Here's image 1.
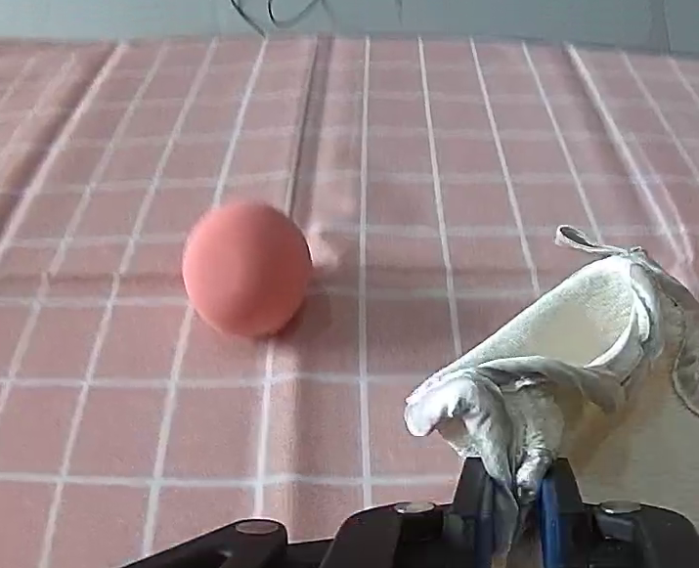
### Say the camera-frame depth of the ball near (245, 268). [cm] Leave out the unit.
28

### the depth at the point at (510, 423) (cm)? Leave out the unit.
14

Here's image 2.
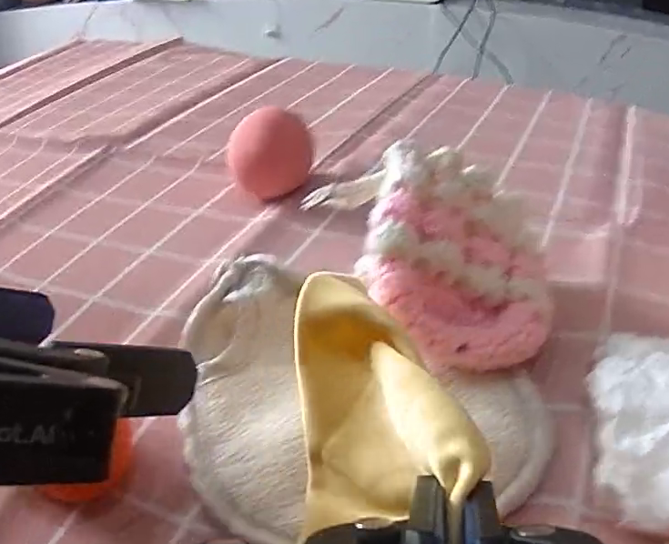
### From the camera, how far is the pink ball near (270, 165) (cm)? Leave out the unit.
38

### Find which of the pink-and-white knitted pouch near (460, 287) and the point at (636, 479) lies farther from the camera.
pink-and-white knitted pouch near (460, 287)

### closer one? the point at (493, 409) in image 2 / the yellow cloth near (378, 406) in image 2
yellow cloth near (378, 406) in image 2

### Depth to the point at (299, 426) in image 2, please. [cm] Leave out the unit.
23

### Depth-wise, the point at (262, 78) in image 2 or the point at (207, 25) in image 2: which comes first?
point at (262, 78) in image 2

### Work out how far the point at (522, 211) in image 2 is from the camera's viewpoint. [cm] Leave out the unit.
29

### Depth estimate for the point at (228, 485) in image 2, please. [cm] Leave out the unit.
21

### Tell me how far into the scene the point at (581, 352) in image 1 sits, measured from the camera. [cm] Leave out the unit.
17

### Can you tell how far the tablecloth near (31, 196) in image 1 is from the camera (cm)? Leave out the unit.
39

